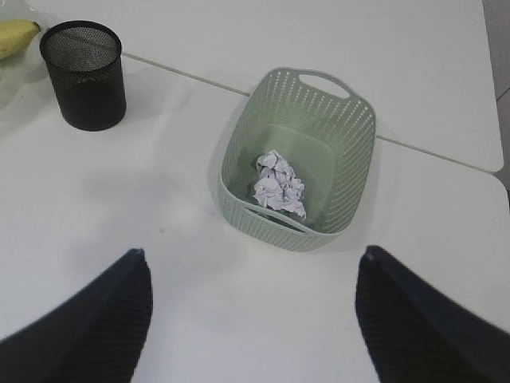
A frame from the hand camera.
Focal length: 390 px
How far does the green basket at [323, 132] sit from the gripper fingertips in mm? Roughly 444 millimetres
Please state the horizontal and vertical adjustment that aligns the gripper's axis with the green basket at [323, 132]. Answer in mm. 106 millimetres right, then 97 millimetres down
